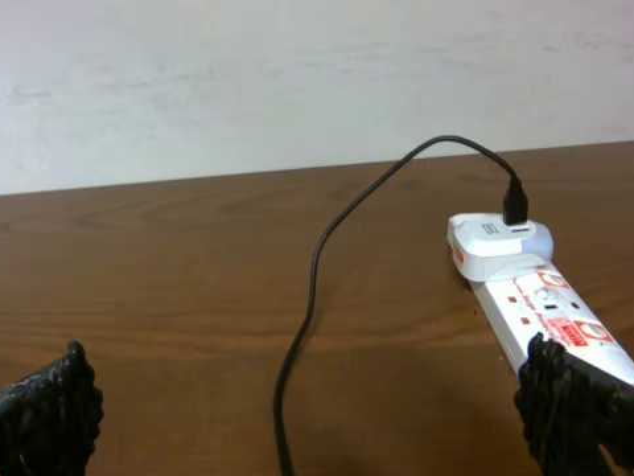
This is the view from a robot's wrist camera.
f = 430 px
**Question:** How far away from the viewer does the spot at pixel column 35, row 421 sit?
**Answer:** About 2.9 inches.

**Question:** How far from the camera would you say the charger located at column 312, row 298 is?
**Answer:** About 14.4 inches.

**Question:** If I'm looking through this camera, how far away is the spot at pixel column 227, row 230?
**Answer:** About 19.0 inches.

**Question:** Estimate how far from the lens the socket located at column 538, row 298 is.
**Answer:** About 12.4 inches.

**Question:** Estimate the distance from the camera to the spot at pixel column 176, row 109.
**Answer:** About 22.2 inches.

